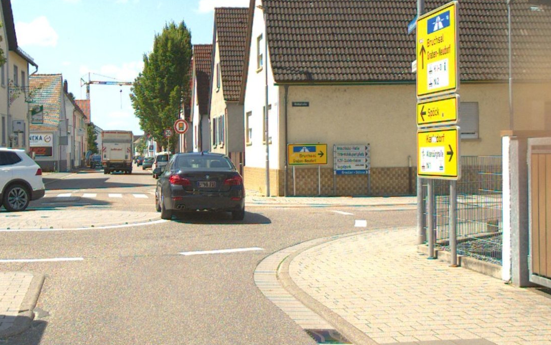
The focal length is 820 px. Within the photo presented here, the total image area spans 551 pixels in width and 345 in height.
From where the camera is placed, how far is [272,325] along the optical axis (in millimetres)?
7409

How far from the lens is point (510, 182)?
9770mm

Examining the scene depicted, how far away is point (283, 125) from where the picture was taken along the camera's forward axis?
2857 cm

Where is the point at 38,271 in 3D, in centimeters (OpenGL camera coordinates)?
(-312, -125, -1058)

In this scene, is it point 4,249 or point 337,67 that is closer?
point 4,249

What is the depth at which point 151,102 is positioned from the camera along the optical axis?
56813 millimetres

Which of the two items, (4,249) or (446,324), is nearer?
(446,324)

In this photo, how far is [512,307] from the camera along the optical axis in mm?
8253

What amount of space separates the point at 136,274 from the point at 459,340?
4.75 metres

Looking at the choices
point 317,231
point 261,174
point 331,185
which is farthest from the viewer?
point 261,174

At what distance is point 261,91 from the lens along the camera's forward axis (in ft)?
105

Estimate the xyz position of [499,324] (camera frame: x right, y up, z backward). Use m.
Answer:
(1.95, -1.27, -7.40)

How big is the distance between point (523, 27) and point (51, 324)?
27835mm

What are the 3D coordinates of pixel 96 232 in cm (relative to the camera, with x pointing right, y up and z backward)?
(-342, -109, -1545)

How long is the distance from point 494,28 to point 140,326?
1053 inches

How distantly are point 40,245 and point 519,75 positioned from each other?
21.3 meters

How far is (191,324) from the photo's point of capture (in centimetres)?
744

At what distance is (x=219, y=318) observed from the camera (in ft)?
25.2

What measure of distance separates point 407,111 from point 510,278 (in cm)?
2002

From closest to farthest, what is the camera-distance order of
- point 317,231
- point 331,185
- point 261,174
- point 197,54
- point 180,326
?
1. point 180,326
2. point 317,231
3. point 331,185
4. point 261,174
5. point 197,54

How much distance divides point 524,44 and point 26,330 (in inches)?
1084

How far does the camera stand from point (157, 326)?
24.2 feet

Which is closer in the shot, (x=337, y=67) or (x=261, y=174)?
(x=337, y=67)
